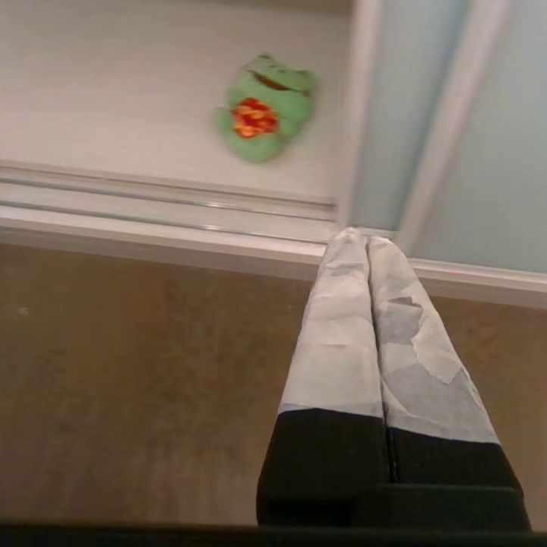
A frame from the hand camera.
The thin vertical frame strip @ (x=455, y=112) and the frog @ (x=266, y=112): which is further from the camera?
The farther one is the frog.
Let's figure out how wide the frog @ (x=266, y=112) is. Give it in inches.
Maybe 5.0 in.
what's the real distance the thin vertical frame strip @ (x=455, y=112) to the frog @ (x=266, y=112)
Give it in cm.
roughly 36.2 cm
